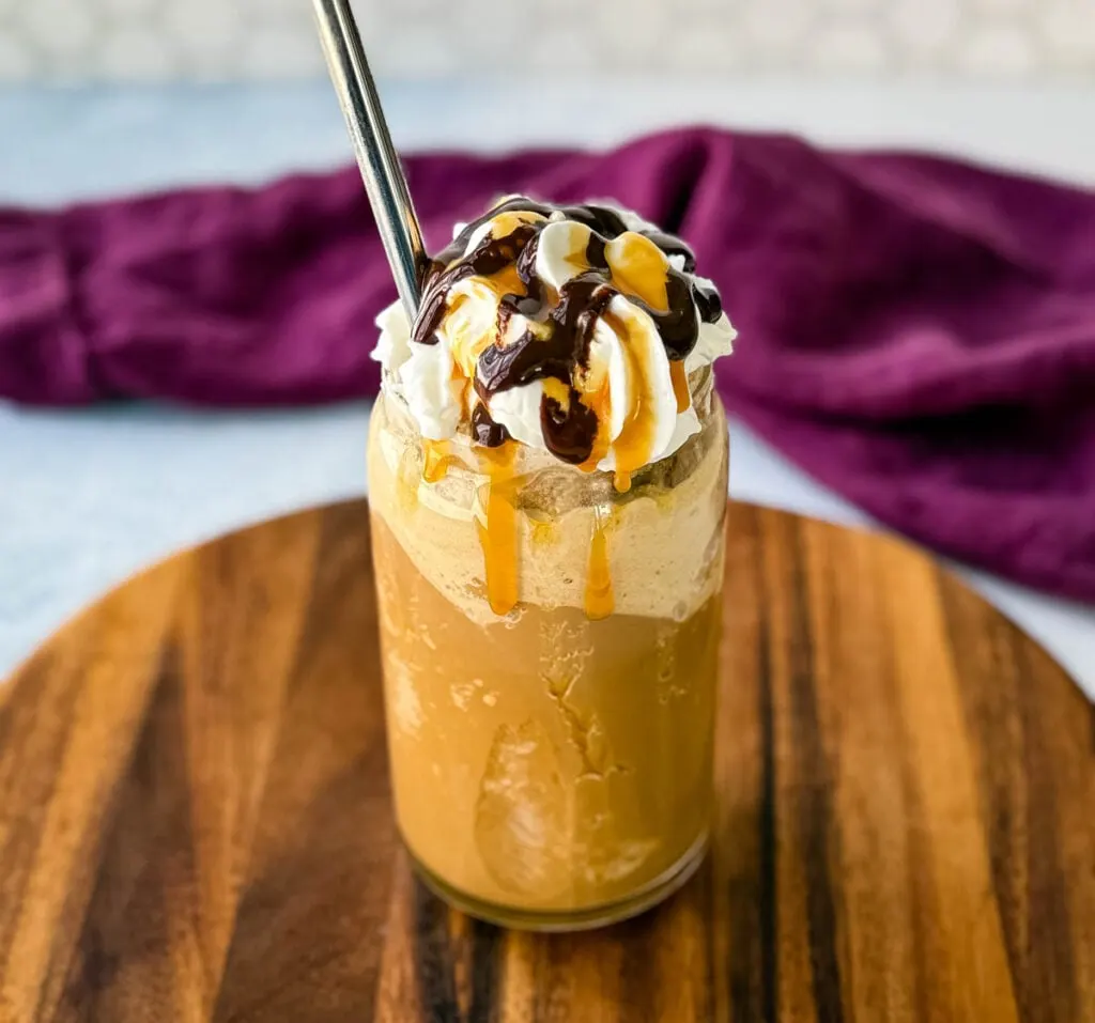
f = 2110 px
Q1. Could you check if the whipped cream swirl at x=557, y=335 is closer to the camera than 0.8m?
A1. Yes

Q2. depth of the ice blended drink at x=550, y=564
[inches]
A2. The distance from the camera to the ice blended drink at x=550, y=564 is 17.7in.

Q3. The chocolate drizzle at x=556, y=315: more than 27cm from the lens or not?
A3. Yes

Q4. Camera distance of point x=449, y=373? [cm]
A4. Relative to the camera, point x=449, y=373 sits at a depth of 43.8cm.

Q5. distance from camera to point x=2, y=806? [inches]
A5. In this image, the depth of point x=2, y=806 is roughly 21.2in.

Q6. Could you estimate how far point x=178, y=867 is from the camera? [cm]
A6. Seen from the camera, point x=178, y=867 lies at a depth of 52.5cm.

